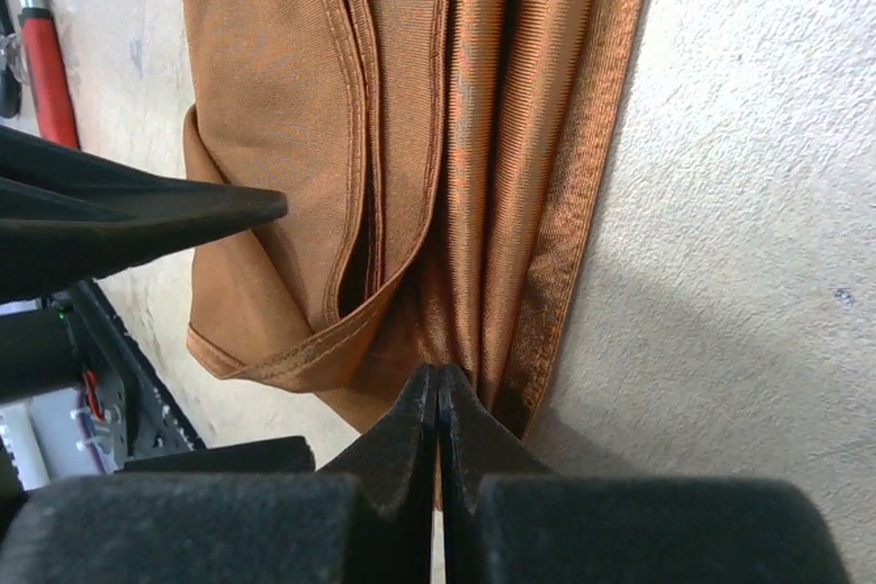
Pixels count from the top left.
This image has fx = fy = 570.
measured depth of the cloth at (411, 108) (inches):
5.3
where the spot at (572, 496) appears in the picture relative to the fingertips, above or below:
below
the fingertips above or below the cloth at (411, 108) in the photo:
below
